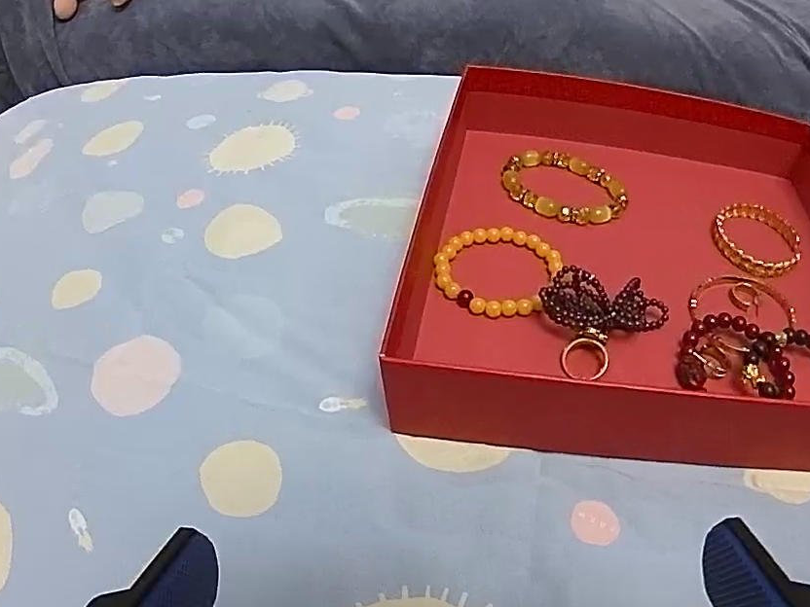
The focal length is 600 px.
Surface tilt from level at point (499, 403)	90 degrees
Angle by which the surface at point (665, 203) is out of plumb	89 degrees
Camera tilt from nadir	44 degrees
